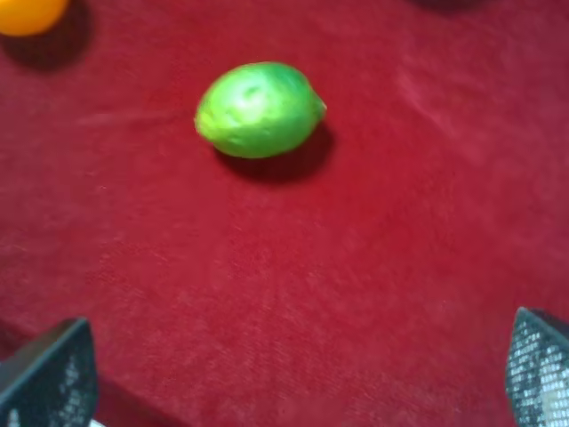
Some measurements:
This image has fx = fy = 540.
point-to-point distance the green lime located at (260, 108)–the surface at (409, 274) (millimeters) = 159
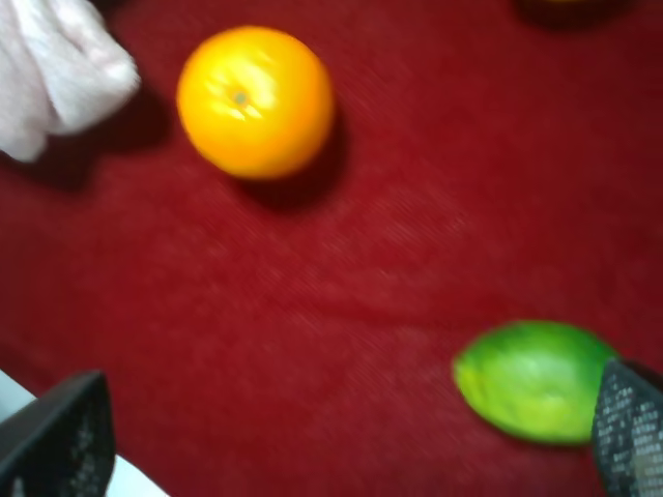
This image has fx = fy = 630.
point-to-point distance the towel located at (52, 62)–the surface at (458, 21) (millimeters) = 211
